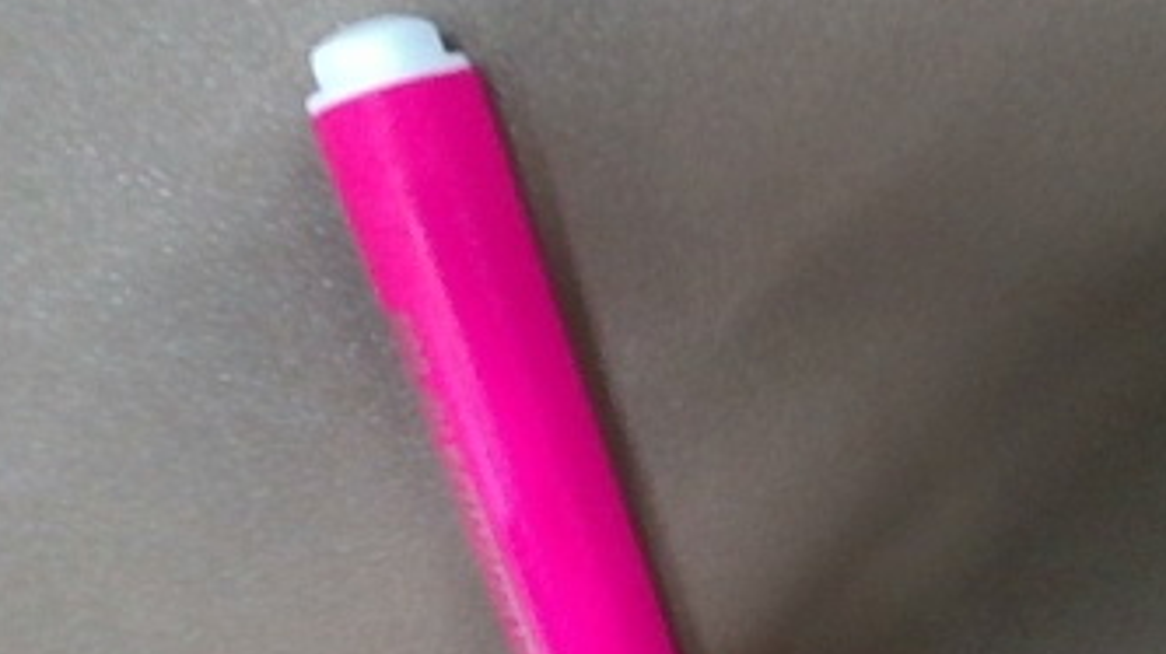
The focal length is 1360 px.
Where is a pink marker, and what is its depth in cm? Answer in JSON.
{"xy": [547, 578], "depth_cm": 13.1}
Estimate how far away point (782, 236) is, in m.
0.14
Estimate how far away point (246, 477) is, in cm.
13.8
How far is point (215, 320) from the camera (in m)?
0.13
